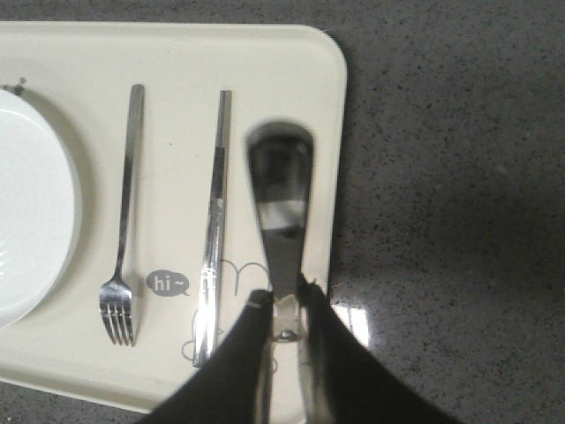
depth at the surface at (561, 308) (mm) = 254
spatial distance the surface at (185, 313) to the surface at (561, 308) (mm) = 234
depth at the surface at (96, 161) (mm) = 322
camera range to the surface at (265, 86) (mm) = 298
